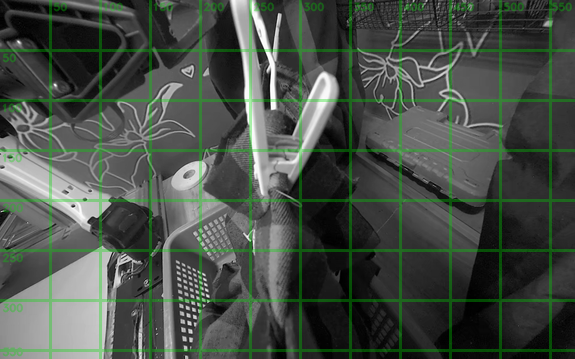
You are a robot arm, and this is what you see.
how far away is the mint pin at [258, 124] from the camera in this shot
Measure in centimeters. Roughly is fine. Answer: About 7 centimetres
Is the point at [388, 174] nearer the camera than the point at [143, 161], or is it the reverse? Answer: The point at [388, 174]
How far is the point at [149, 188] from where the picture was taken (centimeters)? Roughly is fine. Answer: About 69 centimetres
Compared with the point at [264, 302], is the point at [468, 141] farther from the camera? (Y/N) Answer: Y
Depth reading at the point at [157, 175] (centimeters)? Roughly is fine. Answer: About 73 centimetres
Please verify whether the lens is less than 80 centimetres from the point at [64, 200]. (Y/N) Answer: Y
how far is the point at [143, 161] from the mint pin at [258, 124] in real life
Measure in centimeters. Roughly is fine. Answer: About 77 centimetres
